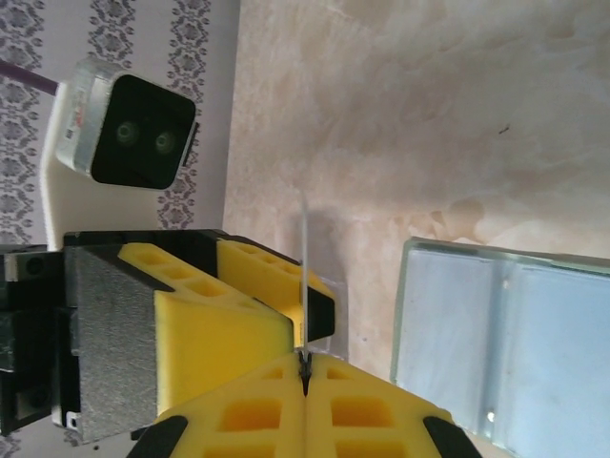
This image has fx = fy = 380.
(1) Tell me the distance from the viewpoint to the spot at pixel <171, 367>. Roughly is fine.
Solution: 10 centimetres
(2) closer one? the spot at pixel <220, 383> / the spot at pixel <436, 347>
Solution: The spot at pixel <220, 383>
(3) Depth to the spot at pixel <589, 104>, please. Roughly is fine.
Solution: 17 centimetres
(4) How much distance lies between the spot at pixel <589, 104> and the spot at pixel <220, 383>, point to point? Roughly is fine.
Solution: 20 centimetres
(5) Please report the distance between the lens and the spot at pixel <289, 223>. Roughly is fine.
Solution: 44 centimetres
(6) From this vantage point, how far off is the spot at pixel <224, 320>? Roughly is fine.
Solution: 10 centimetres
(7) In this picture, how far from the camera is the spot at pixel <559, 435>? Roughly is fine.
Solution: 17 centimetres
